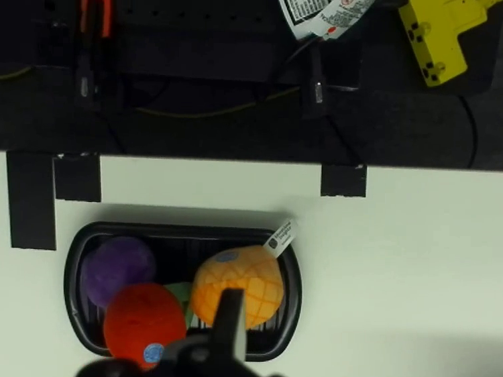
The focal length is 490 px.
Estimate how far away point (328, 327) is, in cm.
57.9
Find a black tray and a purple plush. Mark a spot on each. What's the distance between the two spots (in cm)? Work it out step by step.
Black tray: pixel (184, 245), depth: about 53.7 cm
Purple plush: pixel (118, 265), depth: about 49.5 cm
Offset across the image: about 6.1 cm
Depth offset = 53.7 - 49.5 = 4.2 cm
Straight-line distance = sqrt(offset across the image^2 + depth offset^2) = sqrt(6.1^2 + 4.2^2) = 7.4 cm
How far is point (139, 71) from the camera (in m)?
0.51
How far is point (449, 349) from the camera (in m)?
0.59
